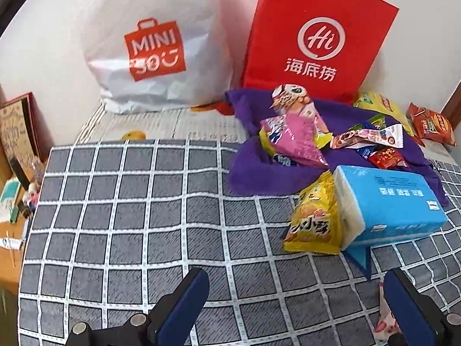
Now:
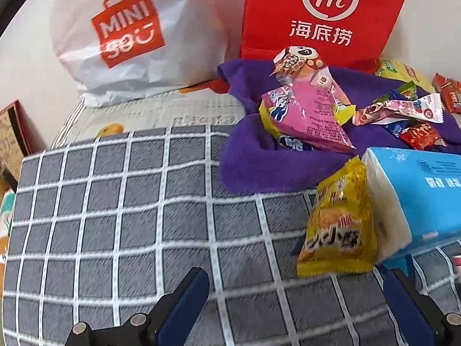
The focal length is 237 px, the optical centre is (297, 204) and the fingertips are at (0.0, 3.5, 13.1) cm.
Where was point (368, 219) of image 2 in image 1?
[335, 214]
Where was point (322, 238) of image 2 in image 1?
[302, 224]
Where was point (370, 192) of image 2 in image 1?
[337, 196]
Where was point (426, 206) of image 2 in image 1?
[377, 208]
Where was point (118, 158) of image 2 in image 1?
[145, 159]
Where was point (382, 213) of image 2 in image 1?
[345, 212]
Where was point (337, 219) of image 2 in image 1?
[313, 212]
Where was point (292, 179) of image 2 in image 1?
[282, 187]
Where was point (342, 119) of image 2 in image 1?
[321, 144]
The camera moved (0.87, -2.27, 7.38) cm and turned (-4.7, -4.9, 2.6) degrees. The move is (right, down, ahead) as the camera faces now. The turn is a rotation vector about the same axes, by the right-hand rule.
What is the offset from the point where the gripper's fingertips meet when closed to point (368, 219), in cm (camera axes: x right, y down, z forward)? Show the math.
Match in image 1: (335, 214)
Lens distortion: small
Without the rotation = (335, 214) rotated by (4.7, 4.9, -2.6) degrees = (356, 192)
Disparity in y = 192 - 219 = -27 px
Pixels from centre = 192 - 204 = -12 px
Depth = (focal length × move down - pixels from centre × move ahead) / disparity = (237 × (-2.27) - (-12) × 7.38) / (-27) = (-537.99 - (-88.56)) / (-27) = -449.43 / (-27) = 16.6 cm
Right of the camera ≈ 5.2 cm
Down from the camera ≈ 1.0 cm
From the fingertips = (right, down, depth) - fingertips = (5.2, 1.0, 16.6) - (0.0, 3.5, 13.1) = (5.2, -2.5, 3.5) cm
Would the fingertips close on that exact spot? no
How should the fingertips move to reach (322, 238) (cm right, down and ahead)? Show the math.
Match in image 1: (302, 224)
Lens distortion: small
Without the rotation = (302, 224) rotated by (4.7, 4.9, -2.6) degrees = (323, 204)
Disparity in y = 204 - 238 = -34 px
Pixels from centre = 204 - 204 = 0 px
Depth = (focal length × move down - pixels from centre × move ahead) / disparity = (237 × (-2.27) - 0 × 7.38) / (-34) = (-537.99 - 0) / (-34) = -537.99 / (-34) = 15.8 cm
Right of the camera = (x - centre x) × depth / focal length = (322 - 297) × 15.8 / 237 = 1.7 cm
Down from the camera = (y - centre y) × depth / focal length = (238 - 204) × 15.8 / 237 = 2.3 cm
From the fingertips = (right, down, depth) - fingertips = (1.7, 2.3, 15.8) - (0.0, 3.5, 13.1) = (1.7, -1.2, 2.7) cm
Would the fingertips close on that exact spot? no
